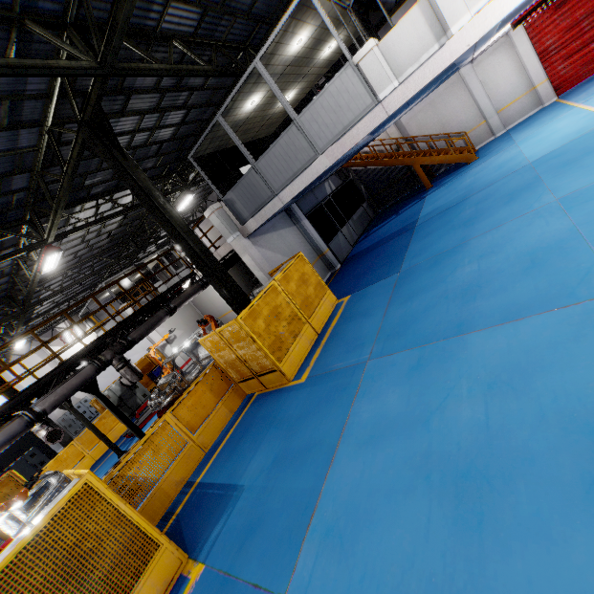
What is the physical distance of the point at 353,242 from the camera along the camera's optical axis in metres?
17.0

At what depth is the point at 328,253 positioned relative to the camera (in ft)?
48.9

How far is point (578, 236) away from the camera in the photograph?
17.7 feet

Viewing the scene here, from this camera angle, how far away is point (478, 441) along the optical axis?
360 centimetres

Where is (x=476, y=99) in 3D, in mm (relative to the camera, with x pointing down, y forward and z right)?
(-10089, 15544, 9195)

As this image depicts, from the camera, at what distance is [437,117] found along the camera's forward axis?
16697 millimetres

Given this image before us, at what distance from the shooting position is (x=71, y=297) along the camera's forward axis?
24.4m

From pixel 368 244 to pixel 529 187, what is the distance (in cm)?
727

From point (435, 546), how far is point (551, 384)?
2.23 meters

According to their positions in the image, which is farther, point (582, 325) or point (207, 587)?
point (207, 587)

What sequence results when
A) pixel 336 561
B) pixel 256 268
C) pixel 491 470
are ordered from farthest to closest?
pixel 256 268 > pixel 336 561 > pixel 491 470

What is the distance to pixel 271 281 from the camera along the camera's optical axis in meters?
9.01

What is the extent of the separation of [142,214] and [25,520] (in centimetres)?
1580

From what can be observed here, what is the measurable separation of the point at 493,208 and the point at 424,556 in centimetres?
893

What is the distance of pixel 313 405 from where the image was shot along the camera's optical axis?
257 inches

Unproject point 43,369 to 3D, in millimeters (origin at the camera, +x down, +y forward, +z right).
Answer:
(6506, 27613, -22783)

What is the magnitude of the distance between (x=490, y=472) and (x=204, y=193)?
26.0 m

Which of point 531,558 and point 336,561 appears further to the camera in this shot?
point 336,561

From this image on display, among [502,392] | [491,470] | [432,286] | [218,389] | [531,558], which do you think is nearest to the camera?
[531,558]

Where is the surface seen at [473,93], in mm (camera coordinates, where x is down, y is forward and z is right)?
(-10385, 15472, 8959)

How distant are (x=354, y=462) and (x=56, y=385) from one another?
8.93 m

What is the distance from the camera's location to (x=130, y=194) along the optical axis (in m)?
15.3

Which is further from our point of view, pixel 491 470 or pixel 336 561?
pixel 336 561
